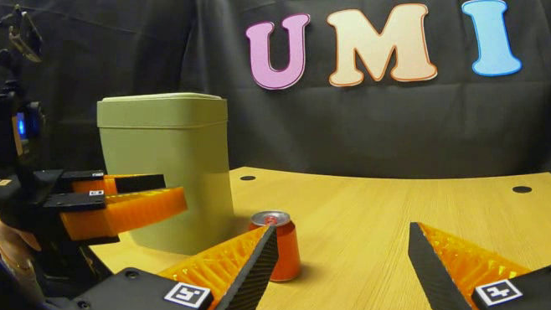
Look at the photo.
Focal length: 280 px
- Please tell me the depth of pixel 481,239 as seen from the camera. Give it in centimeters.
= 34.0
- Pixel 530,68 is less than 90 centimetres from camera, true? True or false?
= true
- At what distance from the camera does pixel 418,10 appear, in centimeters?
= 63.7
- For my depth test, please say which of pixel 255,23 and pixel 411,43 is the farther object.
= pixel 255,23
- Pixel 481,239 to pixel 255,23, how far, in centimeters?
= 107.7
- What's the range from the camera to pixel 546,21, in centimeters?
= 40.2
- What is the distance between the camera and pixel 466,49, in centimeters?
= 58.7
